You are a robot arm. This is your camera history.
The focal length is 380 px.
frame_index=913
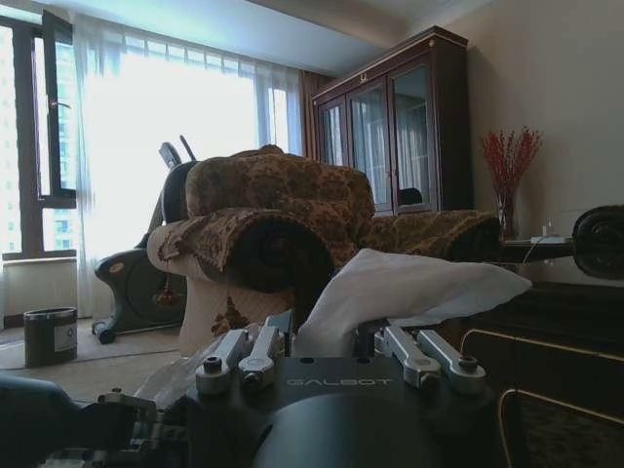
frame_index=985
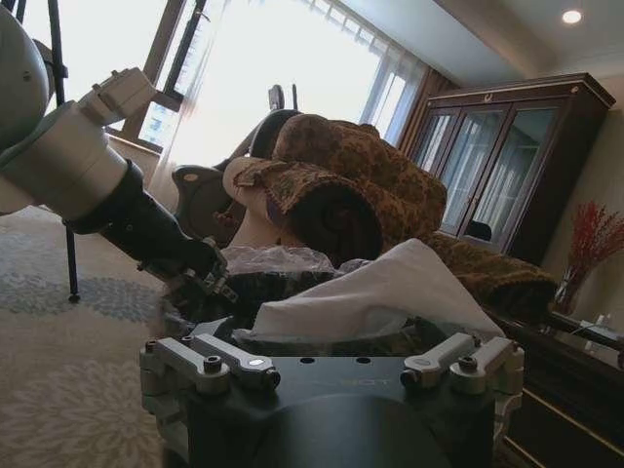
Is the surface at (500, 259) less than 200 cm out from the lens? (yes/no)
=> Yes.
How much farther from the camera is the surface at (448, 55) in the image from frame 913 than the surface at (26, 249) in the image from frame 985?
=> 135 cm.
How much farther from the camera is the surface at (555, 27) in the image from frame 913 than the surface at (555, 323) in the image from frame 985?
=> 81 cm.
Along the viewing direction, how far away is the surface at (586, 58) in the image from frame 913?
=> 233 cm.
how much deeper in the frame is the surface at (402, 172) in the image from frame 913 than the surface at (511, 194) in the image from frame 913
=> 50 cm.
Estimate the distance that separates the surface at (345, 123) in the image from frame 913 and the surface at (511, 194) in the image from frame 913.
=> 162 cm.
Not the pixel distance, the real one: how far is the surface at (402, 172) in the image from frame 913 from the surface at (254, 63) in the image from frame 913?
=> 192 cm.
